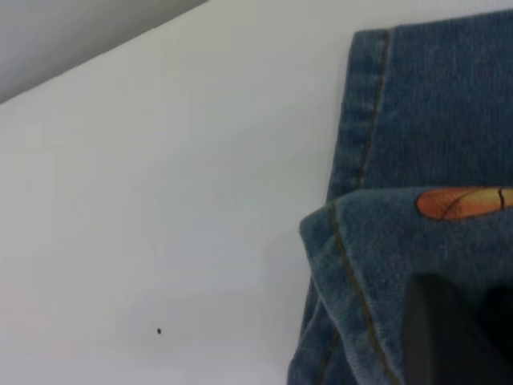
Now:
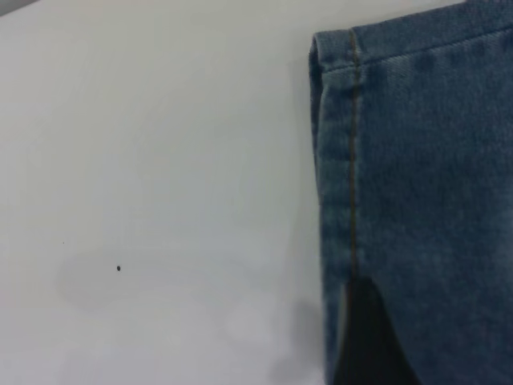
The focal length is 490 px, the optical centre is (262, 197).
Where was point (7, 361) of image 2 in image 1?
out of view
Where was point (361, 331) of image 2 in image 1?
on the gripper
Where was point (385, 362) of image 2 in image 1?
on the gripper
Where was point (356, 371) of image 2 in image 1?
on the gripper
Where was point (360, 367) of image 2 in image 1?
on the gripper
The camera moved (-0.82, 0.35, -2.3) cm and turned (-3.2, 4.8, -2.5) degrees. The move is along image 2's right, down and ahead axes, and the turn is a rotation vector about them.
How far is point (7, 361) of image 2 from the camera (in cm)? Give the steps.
Match in image 1: out of view, so can't triangulate
Depth by eye ≈ 24.9 cm
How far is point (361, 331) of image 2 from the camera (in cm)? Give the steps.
Match in image 1: it moves with the camera, so can't triangulate
Depth by eye ≈ 9.8 cm
